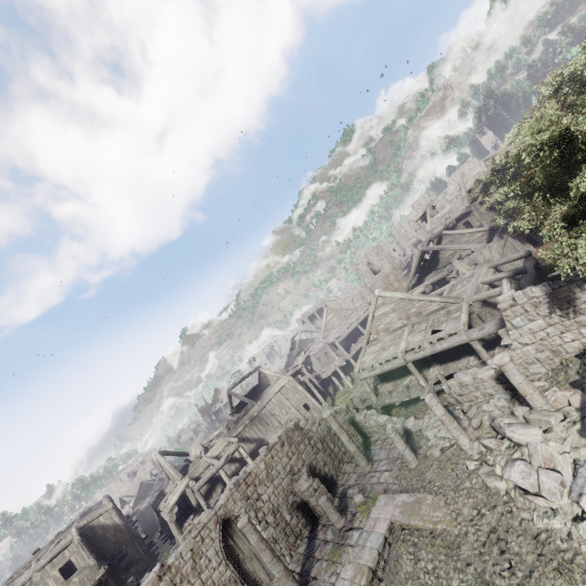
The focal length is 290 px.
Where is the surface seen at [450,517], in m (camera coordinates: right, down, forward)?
(5.80, 8.26, 10.77)

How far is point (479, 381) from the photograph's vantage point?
13625mm

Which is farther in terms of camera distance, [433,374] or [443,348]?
[433,374]

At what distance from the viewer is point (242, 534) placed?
48.8 feet

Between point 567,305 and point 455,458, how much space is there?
7.69 meters

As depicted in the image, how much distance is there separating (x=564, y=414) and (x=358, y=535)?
10053mm

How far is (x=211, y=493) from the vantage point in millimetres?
25203

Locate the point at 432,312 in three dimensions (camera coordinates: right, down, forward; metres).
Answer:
(8.82, 1.24, 18.50)

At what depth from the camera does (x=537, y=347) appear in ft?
38.4

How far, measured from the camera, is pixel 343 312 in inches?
1660

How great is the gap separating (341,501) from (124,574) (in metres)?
17.8

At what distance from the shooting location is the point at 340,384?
1422 inches

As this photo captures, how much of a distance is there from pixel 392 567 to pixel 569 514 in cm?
671

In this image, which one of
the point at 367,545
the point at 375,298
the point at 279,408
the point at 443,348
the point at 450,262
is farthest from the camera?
the point at 279,408

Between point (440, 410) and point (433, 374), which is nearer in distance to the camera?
point (440, 410)

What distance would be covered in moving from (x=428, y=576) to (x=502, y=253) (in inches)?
812

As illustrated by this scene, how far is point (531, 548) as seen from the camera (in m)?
8.05

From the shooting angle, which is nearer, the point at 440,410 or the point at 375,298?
the point at 440,410

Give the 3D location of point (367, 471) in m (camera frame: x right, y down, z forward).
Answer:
(4.35, 10.39, 17.09)

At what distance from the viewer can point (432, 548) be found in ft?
33.9

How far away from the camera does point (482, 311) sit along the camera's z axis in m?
16.4

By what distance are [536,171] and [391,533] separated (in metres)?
15.1

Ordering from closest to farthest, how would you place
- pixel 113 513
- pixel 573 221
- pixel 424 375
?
pixel 573 221 → pixel 424 375 → pixel 113 513
